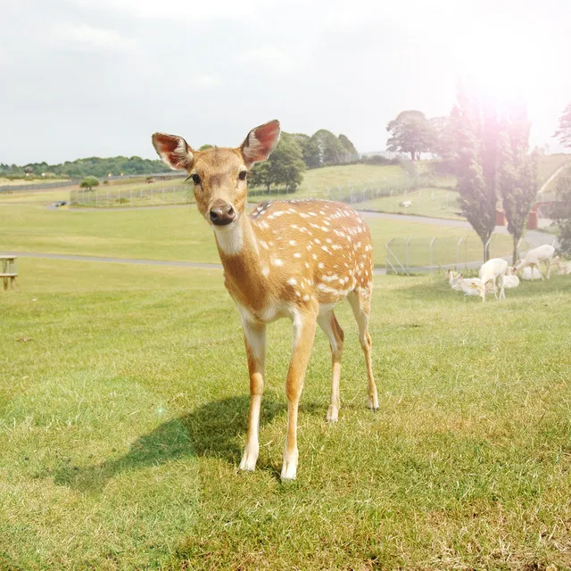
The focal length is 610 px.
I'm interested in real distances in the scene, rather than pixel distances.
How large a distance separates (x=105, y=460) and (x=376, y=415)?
9.47 feet

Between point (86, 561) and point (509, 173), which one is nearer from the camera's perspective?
point (86, 561)

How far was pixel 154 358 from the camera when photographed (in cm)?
989

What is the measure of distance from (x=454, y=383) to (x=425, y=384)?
364 mm

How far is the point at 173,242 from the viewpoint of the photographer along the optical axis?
5106 centimetres

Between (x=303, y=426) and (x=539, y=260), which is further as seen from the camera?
(x=539, y=260)

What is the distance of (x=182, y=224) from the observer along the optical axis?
198ft

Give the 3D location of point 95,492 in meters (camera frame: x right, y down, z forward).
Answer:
(-1.49, 1.62, 4.84)

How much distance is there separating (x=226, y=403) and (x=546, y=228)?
38.4 m

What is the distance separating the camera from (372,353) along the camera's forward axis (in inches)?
373

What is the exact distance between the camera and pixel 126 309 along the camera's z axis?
60.7ft

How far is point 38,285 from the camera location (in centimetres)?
2603

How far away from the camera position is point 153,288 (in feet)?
80.7

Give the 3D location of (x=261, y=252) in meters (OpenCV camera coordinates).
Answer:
(-0.21, -0.28, 5.36)

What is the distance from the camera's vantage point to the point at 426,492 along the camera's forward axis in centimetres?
492

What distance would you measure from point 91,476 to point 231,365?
3.97 metres

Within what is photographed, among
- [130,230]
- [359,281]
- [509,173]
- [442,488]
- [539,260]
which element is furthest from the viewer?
[130,230]

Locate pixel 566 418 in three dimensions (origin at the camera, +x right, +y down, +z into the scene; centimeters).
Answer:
(278, 132, 607)

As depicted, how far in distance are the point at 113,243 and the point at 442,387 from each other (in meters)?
45.1

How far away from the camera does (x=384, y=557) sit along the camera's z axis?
4.16 metres

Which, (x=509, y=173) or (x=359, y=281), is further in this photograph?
(x=509, y=173)

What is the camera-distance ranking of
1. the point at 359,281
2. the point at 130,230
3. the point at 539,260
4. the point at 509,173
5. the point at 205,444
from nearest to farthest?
the point at 205,444, the point at 359,281, the point at 539,260, the point at 509,173, the point at 130,230

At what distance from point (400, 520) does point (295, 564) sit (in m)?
0.90
